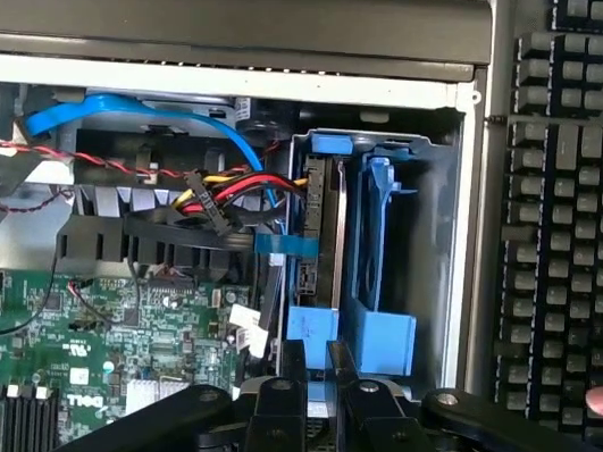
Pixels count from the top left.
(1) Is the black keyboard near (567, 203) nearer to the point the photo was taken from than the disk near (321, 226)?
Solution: No
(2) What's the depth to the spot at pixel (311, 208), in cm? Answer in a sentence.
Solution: Looking through the camera, the spot at pixel (311, 208) is about 19.1 cm away.
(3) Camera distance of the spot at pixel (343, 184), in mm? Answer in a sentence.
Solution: The distance between the lens and the spot at pixel (343, 184) is 201 mm.
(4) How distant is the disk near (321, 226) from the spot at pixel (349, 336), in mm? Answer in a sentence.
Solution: The segment joining the spot at pixel (349, 336) and the disk near (321, 226) has a length of 57 mm.
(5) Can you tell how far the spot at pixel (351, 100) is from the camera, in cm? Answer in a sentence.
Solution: The camera sees the spot at pixel (351, 100) at a depth of 17.7 cm.
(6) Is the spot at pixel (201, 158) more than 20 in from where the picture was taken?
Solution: No
